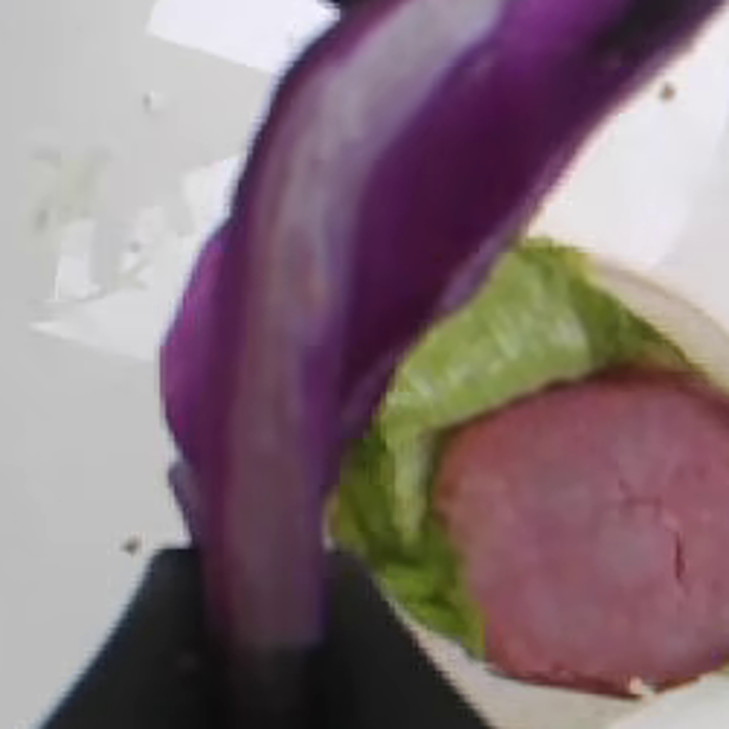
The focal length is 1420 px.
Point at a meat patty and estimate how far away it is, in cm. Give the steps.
Pixel: (625, 509)
Edges: (580, 380), (682, 680)
Span in the image = √((682 − 580)² + (680 − 380)²) = 317 px
Physical span ≈ 5.5 cm
Distance from the camera = focal length × physical span / span in the image = 1420 × 5.5 / 317 = 24.6 cm
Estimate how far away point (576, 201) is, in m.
0.25
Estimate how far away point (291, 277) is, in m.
0.09
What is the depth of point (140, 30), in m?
0.23
